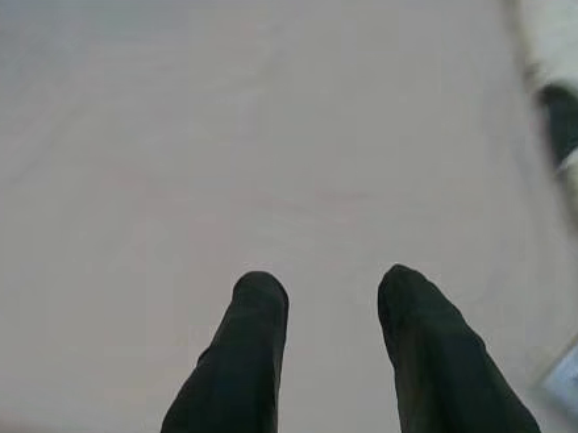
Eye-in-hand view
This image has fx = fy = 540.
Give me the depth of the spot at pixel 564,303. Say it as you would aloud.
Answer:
Forty-six centimetres
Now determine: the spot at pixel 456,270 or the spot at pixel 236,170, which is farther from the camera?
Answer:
The spot at pixel 236,170
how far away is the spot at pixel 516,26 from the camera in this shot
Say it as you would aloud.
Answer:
Seventy-one centimetres
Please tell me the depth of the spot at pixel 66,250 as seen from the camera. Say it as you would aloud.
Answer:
Fifty-five centimetres
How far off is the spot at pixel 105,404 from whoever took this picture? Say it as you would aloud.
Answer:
Forty-four centimetres
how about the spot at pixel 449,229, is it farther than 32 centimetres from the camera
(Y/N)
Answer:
Y
